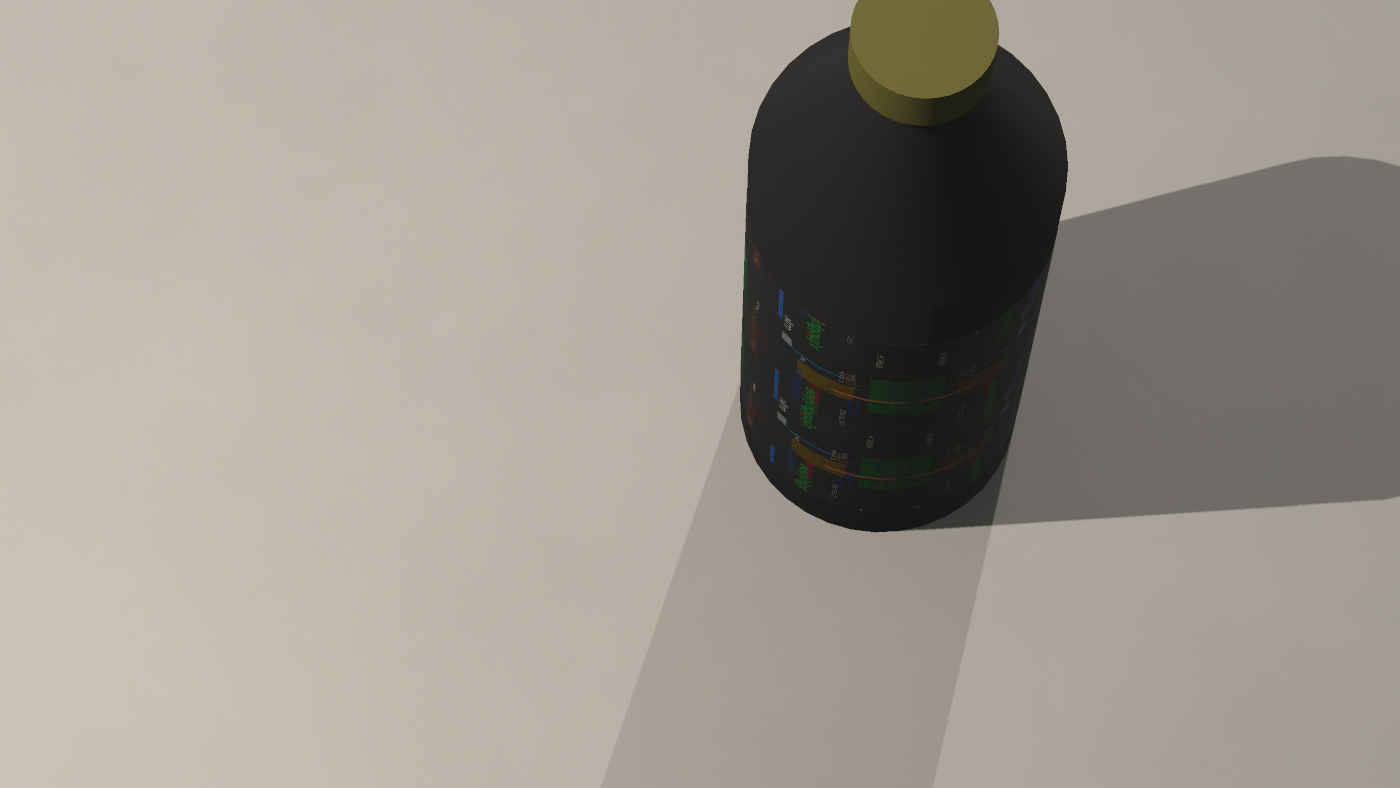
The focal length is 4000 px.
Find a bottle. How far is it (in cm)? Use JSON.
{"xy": [895, 262], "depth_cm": 84.4}
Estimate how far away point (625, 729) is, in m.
0.971
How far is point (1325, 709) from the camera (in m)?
0.974
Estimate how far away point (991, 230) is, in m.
0.844
